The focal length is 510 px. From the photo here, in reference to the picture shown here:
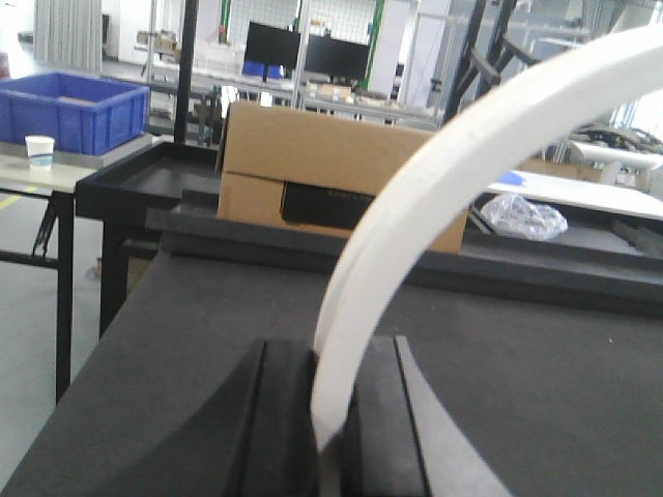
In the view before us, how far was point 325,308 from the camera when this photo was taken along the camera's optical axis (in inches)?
3.61

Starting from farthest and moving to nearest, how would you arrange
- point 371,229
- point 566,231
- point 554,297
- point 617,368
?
point 566,231, point 554,297, point 617,368, point 371,229

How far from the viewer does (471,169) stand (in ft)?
0.264

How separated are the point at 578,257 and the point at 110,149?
132.3 centimetres

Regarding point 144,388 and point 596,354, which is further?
point 596,354

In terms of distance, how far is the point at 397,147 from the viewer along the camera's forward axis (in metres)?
0.908

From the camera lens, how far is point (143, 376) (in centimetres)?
60.5

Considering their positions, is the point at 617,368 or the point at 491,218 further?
the point at 491,218

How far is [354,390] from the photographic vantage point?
0.087m

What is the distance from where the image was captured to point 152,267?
0.874 m

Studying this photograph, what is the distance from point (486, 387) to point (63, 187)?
1.082m

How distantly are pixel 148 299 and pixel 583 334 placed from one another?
0.732 metres

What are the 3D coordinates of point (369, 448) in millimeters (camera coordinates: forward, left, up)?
(74, -7, -32)

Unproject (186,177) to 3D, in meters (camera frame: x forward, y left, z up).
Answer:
(1.633, 0.418, 0.151)

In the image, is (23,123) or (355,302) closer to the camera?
(355,302)

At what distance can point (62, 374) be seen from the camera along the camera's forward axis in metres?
1.440

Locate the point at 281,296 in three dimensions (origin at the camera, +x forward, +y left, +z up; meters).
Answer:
(0.841, 0.060, -0.118)

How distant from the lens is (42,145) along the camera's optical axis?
1.332m

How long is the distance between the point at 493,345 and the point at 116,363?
55.3 centimetres

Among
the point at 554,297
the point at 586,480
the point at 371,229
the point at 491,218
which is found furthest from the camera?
the point at 491,218

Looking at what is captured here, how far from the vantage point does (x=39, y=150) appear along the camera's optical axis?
4.364 ft

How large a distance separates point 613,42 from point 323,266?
2.866ft

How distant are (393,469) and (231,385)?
3.2 centimetres
